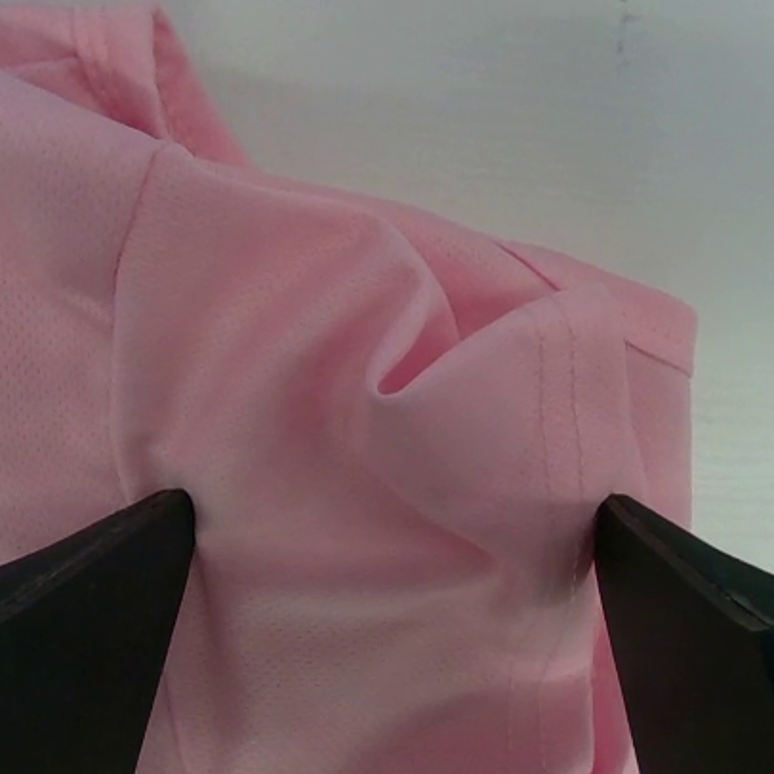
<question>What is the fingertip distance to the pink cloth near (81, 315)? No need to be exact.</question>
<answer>3 inches</answer>
